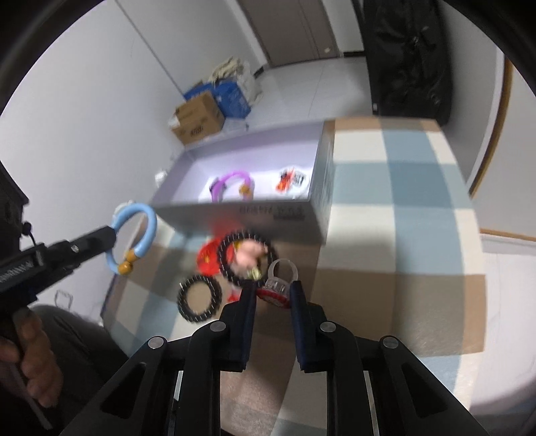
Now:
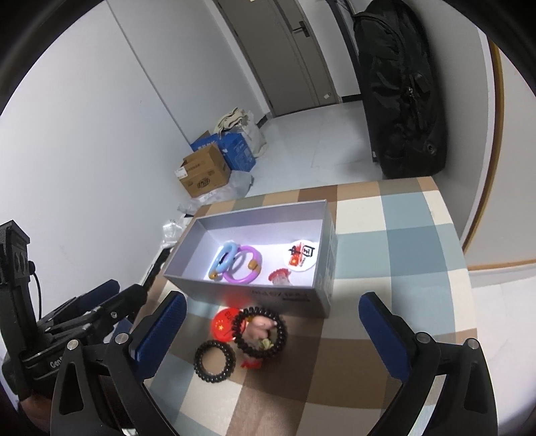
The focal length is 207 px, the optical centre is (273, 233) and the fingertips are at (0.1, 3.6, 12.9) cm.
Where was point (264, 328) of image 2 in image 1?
[253, 255]
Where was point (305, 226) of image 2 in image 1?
[300, 151]
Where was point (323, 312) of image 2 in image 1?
[319, 235]
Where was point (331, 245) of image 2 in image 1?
[329, 167]
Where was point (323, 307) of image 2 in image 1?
[319, 227]
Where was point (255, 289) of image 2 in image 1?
[243, 206]
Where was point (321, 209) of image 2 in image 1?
[317, 130]
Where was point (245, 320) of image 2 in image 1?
[232, 246]
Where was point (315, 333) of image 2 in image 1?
[310, 262]
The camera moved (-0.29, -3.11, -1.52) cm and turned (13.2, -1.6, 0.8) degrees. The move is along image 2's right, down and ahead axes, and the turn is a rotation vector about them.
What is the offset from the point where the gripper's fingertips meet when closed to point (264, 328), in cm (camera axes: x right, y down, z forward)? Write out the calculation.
In image 1: (253, 255)
Lens distortion: too large to triangulate
Depth by eye ≈ 17.5 cm
Right of the camera ≈ -0.8 cm
Down from the camera ≈ 8.7 cm
Offset = (right, down, depth) - fingertips = (-0.8, 8.7, 17.5) - (0.1, 3.6, 12.9) = (-0.9, 5.1, 4.6) cm
Is that point where the fingertips would close? no
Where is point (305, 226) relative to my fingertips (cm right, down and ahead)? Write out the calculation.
In image 1: (300, 151)
Lens distortion: too large to triangulate
Depth by eye ≈ 23.2 cm
Right of the camera = (x - centre x) * depth / focal length = (305 - 273) * 23.2 / 207 = 3.6 cm
Down from the camera = (y - centre y) * depth / focal length = (226 - 233) * 23.2 / 207 = -0.8 cm
Offset = (right, down, depth) - fingertips = (3.6, -0.8, 23.2) - (0.1, 3.6, 12.9) = (3.5, -4.4, 10.3) cm
Is that point where the fingertips would close? no
